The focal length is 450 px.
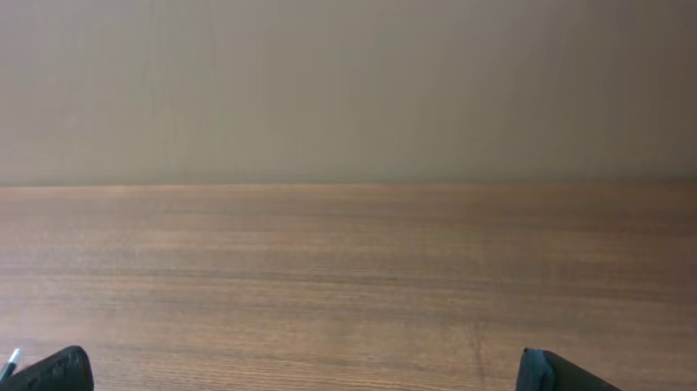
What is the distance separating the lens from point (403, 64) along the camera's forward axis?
0.581 meters

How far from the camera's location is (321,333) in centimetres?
36.2

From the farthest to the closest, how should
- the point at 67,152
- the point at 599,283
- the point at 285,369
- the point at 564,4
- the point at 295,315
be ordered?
the point at 67,152 > the point at 564,4 > the point at 599,283 > the point at 295,315 > the point at 285,369

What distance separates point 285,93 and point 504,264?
0.347 m

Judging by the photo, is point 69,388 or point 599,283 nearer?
point 69,388

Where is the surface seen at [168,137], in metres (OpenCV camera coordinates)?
(-0.263, -0.084, 0.633)

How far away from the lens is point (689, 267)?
438 millimetres

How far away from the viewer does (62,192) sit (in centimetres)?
63.8

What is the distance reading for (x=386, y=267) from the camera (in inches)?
17.55

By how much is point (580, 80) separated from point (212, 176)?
50.8cm

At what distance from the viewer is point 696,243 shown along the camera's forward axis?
47.5 centimetres

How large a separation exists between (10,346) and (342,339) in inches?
10.98

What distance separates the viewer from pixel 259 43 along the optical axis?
57.5cm

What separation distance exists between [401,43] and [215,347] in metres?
0.419

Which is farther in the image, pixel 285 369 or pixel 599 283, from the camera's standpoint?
pixel 599 283

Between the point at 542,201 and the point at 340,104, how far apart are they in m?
0.282

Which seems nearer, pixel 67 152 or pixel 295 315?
pixel 295 315

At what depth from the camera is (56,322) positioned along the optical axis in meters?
0.375

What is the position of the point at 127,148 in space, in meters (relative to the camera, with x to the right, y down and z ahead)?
(-0.329, -0.070, 0.643)

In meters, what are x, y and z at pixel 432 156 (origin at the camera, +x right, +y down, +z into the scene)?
(0.113, -0.053, 0.632)

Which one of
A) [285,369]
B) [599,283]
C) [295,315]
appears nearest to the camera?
[285,369]

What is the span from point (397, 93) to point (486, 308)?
0.314 m

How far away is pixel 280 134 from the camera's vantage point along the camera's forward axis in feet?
2.052
